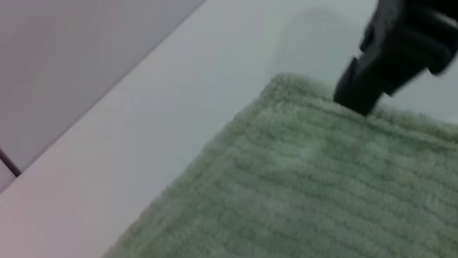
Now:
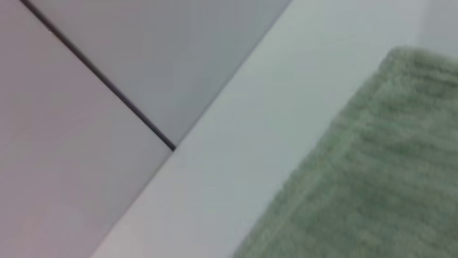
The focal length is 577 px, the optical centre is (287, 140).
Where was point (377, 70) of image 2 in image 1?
[258, 96]
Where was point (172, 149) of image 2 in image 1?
[16, 175]
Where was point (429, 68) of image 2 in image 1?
[313, 96]
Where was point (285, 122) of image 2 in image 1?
[152, 147]
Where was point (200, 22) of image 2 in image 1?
[62, 27]
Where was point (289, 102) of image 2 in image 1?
[159, 126]
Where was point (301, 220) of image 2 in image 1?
[155, 255]
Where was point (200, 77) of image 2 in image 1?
[57, 91]
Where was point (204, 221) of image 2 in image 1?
[39, 256]
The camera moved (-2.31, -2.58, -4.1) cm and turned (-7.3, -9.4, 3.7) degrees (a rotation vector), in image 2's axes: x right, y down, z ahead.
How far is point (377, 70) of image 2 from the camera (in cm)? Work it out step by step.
Same point in image 1: (258, 96)
Lens distortion: small
Corrected for the turn = (258, 96) rotated by (7.3, 9.4, -3.7) degrees = (348, 19)
Shift in y = 19 - 70 = -51 px
Pixels from centre = 19 - 140 = -121 px
Depth = (focal length * move down - pixels from centre * move ahead) / shift = (577 * (-2.58) - (-121) * (-4.1)) / (-51) = (-1488.66 - 496.1) / (-51) = -1984.76 / (-51) = 38.9 cm
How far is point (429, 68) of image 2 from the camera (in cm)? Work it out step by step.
Same point in image 1: (313, 96)
Lens distortion: small
Corrected for the turn = (313, 96) rotated by (7.3, 9.4, -3.7) degrees = (405, 14)
Shift in y = 14 - 68 = -54 px
Pixels from centre = 14 - 140 = -126 px
Depth = (focal length * move down - pixels from centre * move ahead) / shift = (577 * (-2.58) - (-126) * (-4.1)) / (-54) = (-1488.66 - 516.6) / (-54) = -2005.26 / (-54) = 37.1 cm
